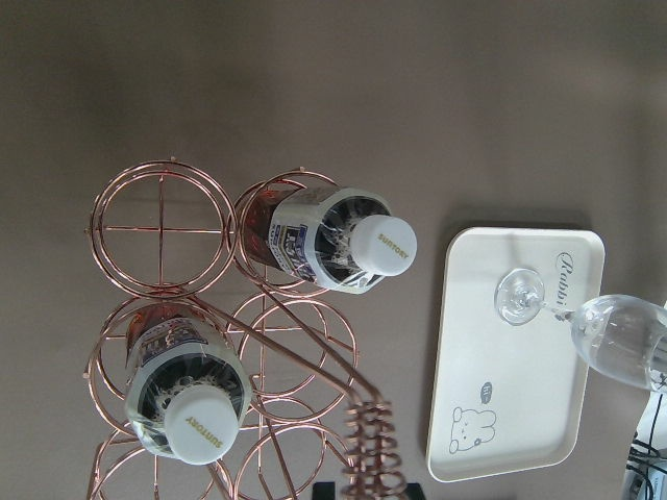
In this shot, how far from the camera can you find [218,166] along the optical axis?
17.65 inches

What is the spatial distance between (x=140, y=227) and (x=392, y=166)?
0.25 metres

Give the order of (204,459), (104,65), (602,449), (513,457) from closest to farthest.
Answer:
1. (204,459)
2. (104,65)
3. (513,457)
4. (602,449)

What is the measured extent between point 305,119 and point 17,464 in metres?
0.41

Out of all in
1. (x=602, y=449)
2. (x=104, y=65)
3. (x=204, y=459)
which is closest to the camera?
(x=204, y=459)

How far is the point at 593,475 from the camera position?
67.4 centimetres

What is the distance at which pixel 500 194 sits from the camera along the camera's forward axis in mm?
551

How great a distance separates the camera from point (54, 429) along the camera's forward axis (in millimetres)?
439

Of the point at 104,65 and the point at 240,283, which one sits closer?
the point at 104,65

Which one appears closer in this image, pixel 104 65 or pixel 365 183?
pixel 104 65

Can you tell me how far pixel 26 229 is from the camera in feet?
1.33

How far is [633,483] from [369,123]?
2.522 ft

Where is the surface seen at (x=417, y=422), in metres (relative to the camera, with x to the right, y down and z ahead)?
(0.097, 0.198, 0.565)

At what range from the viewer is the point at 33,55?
388 mm

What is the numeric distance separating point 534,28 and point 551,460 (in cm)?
53.4

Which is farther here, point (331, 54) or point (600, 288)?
point (600, 288)

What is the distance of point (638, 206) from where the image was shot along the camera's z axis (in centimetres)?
61.9

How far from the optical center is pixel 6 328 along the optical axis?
414mm

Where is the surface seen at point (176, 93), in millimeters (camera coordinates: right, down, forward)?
(-139, -141, 427)

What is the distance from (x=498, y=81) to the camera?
527mm

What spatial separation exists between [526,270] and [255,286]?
1.052 feet

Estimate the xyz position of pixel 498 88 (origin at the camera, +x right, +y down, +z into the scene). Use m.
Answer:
(0.180, -0.180, 0.529)

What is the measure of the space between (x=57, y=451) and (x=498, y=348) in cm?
47.8
